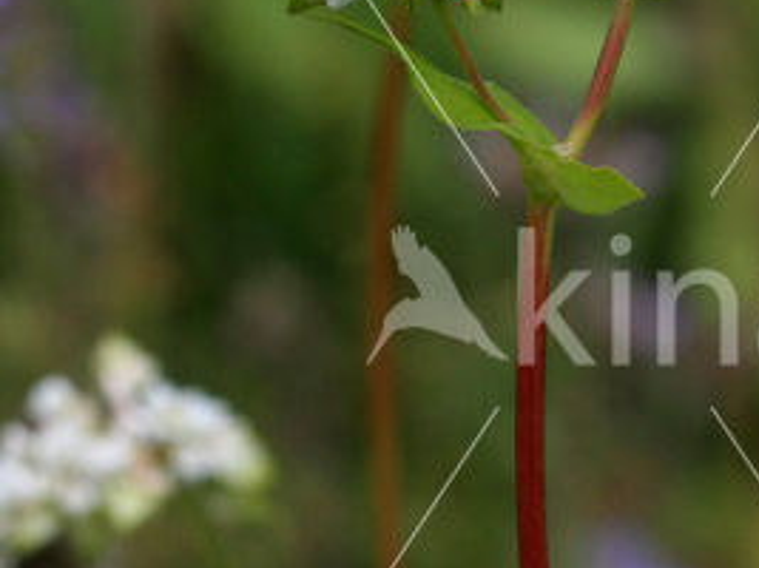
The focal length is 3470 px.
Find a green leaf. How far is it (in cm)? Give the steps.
Position in the image: (515, 129)
Edge pixels: (314, 12), (626, 205)
Size in the image = sqrt((626 - 314)^2 + (205 - 12)^2) = 367 px
Actual size ≈ 2.6 cm
Depth = focal length * actual size / size in the image = 3470 * 2.6 / 367 = 24.6 cm
